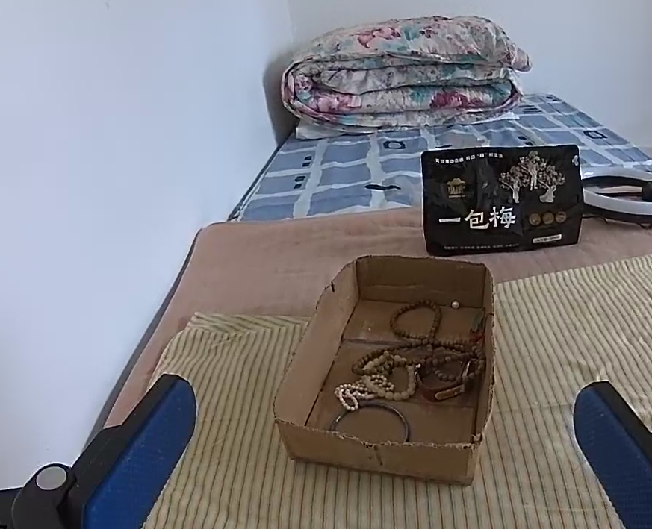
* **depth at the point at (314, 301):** 0.6 m
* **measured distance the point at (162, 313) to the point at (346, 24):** 1.4 m
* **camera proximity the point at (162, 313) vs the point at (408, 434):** the point at (408, 434)
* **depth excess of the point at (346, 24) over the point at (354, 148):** 0.4 m
